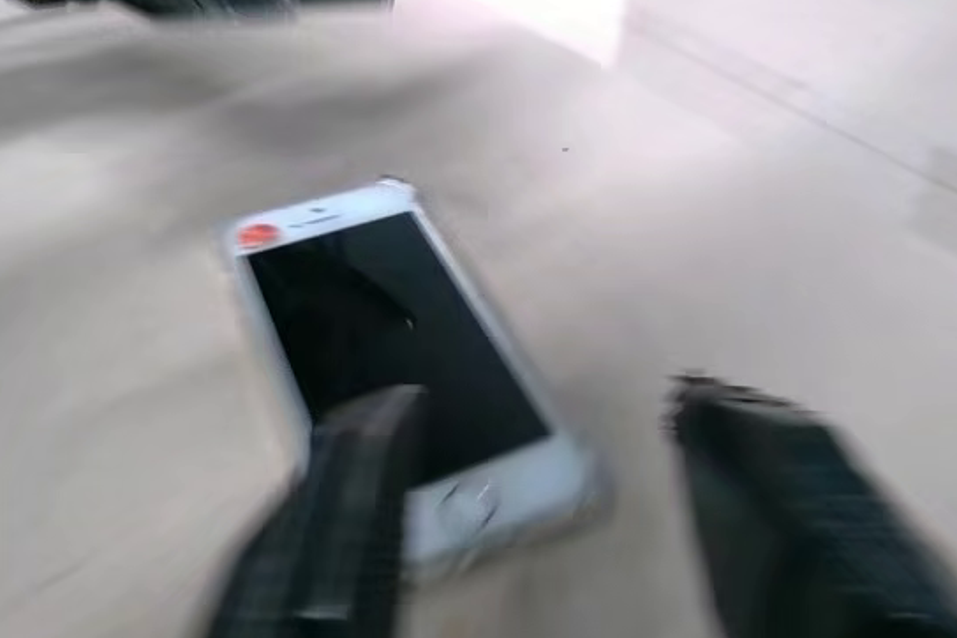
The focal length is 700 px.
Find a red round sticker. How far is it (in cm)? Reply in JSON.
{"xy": [259, 235], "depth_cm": 19.7}
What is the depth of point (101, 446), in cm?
15.7
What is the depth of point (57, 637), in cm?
12.9
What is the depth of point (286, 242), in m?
0.194
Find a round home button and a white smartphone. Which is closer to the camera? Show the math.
Round home button: pixel (471, 504), depth ≈ 14.3 cm
White smartphone: pixel (369, 240), depth ≈ 19.6 cm
Compare the depths: 14.3 < 19.6
Answer: round home button
